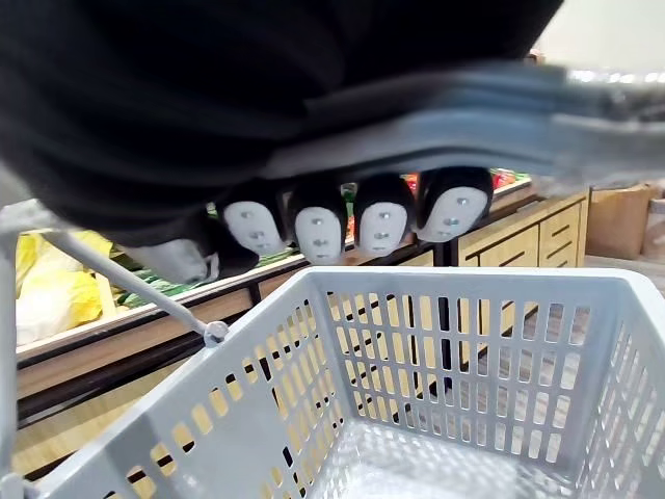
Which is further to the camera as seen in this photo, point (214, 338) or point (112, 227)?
point (214, 338)

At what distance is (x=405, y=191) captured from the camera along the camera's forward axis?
0.077 meters

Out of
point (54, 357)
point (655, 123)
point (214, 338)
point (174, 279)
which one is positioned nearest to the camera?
point (655, 123)

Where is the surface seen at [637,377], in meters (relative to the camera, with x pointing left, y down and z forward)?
(-0.172, 0.064, 0.170)

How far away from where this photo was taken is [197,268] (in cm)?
8.7

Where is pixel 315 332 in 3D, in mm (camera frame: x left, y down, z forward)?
(9, 72, 317)

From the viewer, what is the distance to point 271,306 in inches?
11.20

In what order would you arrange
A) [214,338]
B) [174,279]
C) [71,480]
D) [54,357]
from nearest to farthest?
[174,279] → [71,480] → [214,338] → [54,357]

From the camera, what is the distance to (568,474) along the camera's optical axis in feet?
0.840

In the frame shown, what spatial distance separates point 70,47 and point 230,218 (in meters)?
0.042

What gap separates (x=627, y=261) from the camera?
1569mm

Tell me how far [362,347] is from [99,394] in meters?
0.426

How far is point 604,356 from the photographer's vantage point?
214mm

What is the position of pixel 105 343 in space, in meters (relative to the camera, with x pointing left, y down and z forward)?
(0.328, 0.124, 0.472)

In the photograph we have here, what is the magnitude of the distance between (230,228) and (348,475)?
0.323 metres

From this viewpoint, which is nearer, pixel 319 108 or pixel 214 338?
pixel 319 108

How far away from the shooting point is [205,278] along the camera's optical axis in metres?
0.092

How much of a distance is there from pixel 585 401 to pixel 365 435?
20.4cm

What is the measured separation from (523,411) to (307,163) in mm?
343

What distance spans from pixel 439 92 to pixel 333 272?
0.252 m

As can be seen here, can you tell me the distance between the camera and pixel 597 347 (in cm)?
21.7

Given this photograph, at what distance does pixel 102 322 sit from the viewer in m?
0.468

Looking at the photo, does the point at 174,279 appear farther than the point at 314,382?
No
